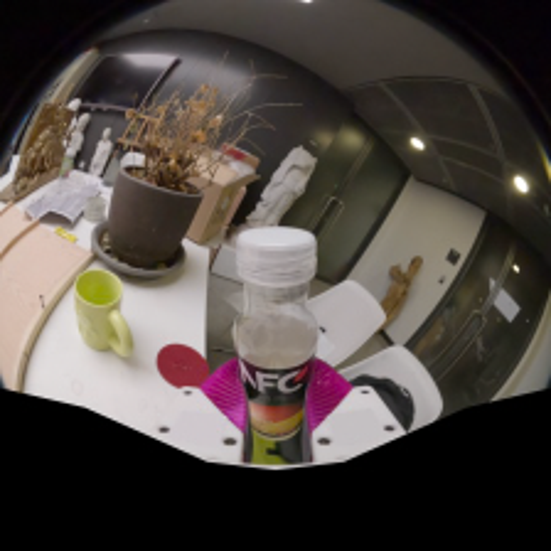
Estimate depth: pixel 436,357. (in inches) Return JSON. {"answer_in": 90.9}
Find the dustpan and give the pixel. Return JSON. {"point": null}
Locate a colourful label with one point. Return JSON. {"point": [274, 389]}
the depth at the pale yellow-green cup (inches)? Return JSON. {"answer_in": 7.6}
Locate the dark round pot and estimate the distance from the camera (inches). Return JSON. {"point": [151, 217], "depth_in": 14.0}
